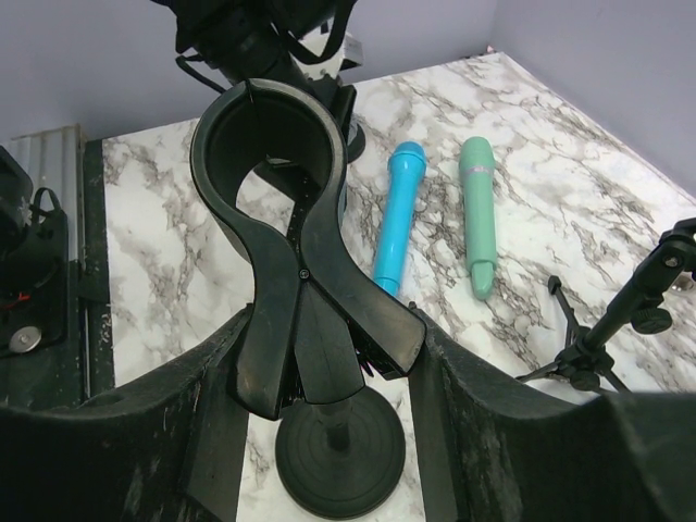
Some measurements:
Operator: Give the depth of the spot at (x=495, y=469) relative to the camera. Use cm.
Robot: 6.1
Operator: What is the distance between the spot at (x=305, y=338) and the spot at (x=307, y=182), measured point to point, in cm?
Robot: 33.7
Operator: Checking: how far is the spot at (x=305, y=338) from my camera right now, in cm?
Robot: 11.4
Operator: In this picture, how far from the camera is the spot at (x=221, y=214), in cm?
Robot: 12.8
Operator: Give an estimate of the distance between the spot at (x=609, y=323) and the spot at (x=221, y=214). Use cm.
Robot: 29.6
Operator: I'd like the distance from the camera to the spot at (x=504, y=401). Use cm.
Robot: 7.2
Operator: need distance the spot at (x=504, y=401) to the spot at (x=218, y=297)
Use cm.
Robot: 42.4
Operator: The spot at (x=307, y=182) — depth, in cm?
Robot: 43.4
